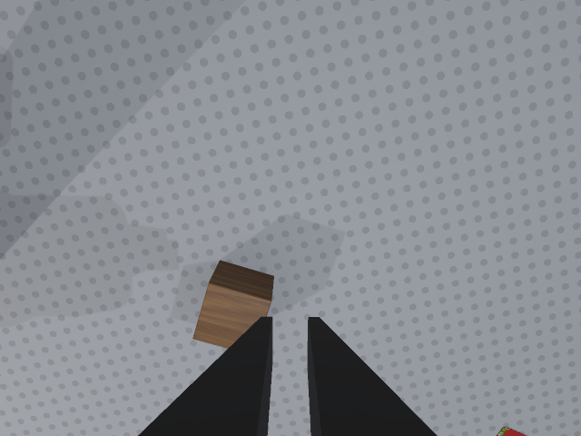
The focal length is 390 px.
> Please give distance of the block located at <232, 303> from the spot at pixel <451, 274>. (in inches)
I'd say 6.2in.
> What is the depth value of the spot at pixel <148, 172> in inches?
The spot at pixel <148, 172> sits about 10.2in away.
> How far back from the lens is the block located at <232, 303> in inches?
It's about 9.4in away.
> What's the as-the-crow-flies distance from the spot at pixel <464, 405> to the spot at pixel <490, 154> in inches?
Approximately 7.7in.
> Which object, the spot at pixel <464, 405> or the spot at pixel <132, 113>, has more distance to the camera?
The more distant is the spot at pixel <464, 405>.
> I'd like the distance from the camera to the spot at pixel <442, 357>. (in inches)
Approximately 11.6in.
